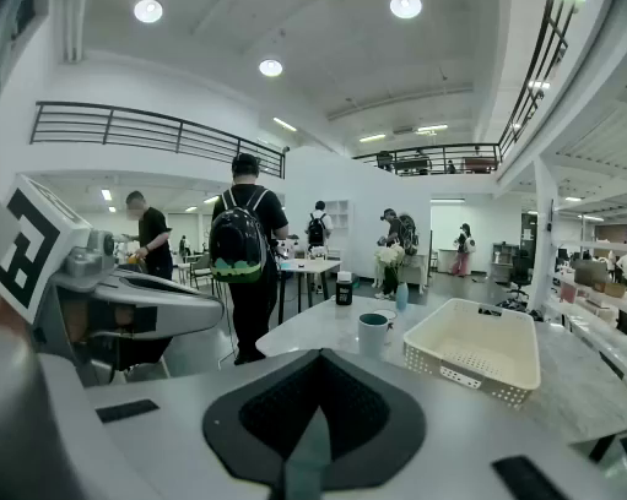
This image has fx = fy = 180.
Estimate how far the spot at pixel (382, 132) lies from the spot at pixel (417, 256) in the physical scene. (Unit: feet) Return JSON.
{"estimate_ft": 14.5}
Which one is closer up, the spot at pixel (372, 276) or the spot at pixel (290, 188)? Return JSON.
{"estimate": "spot at pixel (372, 276)"}
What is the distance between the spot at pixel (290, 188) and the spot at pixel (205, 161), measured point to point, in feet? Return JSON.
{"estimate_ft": 7.5}
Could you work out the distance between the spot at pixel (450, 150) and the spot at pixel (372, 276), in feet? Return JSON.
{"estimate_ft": 13.5}
